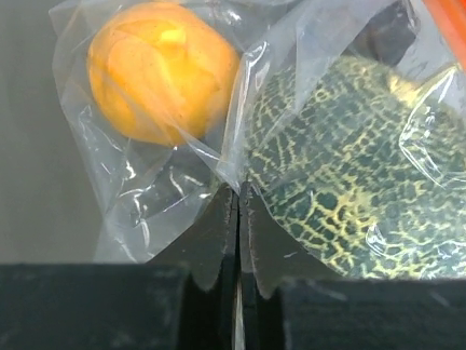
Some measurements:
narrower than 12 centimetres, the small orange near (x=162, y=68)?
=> yes
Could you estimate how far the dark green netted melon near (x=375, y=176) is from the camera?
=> ~13.5 centimetres
